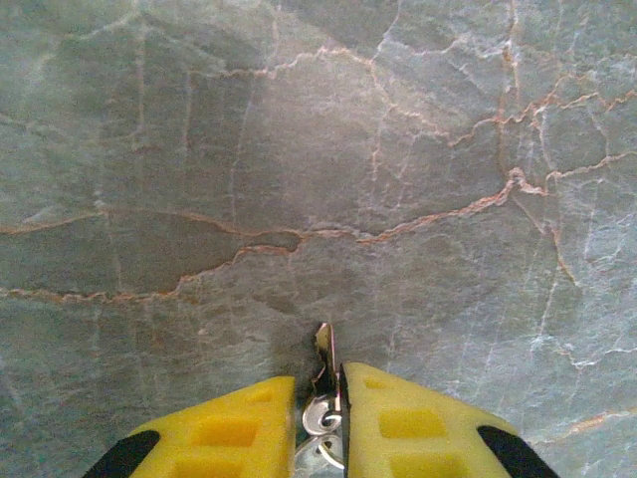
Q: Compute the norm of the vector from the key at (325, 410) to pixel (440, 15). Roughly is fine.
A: 0.09 metres.
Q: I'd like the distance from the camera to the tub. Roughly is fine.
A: I can't see the tub here.
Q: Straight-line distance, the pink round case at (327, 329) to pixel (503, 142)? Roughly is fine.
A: I'd need a view that shows the pink round case, and this one doesn't.
